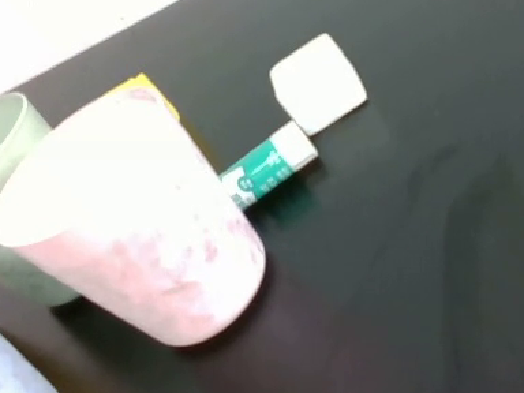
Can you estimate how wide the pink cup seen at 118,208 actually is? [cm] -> Around 6.0 cm across.
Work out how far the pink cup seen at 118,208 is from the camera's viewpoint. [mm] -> About 247 mm.
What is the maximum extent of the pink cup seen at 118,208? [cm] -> About 9.6 cm, I think.
